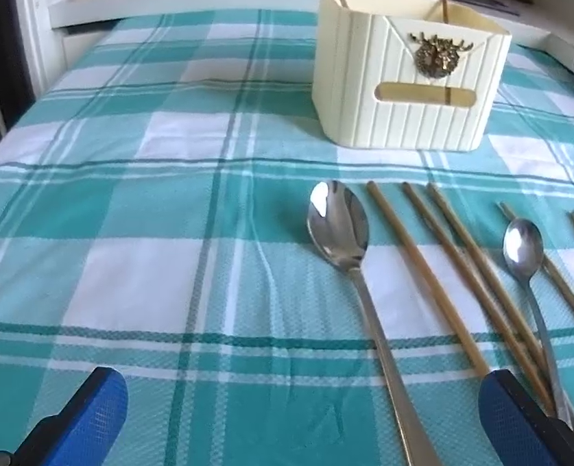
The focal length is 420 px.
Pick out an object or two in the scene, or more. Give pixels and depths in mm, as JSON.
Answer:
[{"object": "big spoon", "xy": [359, 292], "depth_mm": 249}]

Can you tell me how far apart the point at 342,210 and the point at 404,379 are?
0.385ft

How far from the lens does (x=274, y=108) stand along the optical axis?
1.392 feet

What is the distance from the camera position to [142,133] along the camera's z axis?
38.1cm

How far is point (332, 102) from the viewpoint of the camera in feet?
1.185

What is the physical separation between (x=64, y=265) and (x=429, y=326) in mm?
237

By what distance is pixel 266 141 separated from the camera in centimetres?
37.5

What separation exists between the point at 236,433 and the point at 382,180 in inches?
9.12

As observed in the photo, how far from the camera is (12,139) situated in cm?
38.1

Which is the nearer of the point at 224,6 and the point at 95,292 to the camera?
the point at 95,292

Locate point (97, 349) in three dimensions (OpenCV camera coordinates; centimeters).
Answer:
(-10.6, 6.3, 21.2)

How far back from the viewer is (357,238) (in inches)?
10.65

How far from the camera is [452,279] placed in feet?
0.855

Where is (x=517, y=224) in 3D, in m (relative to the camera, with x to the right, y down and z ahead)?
(0.166, -0.008, 0.274)

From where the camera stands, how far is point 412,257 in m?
0.273

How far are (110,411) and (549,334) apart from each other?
25.4 cm

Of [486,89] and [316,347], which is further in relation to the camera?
[486,89]

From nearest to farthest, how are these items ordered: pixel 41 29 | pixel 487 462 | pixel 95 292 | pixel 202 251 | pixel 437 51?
pixel 487 462 < pixel 95 292 < pixel 202 251 < pixel 437 51 < pixel 41 29
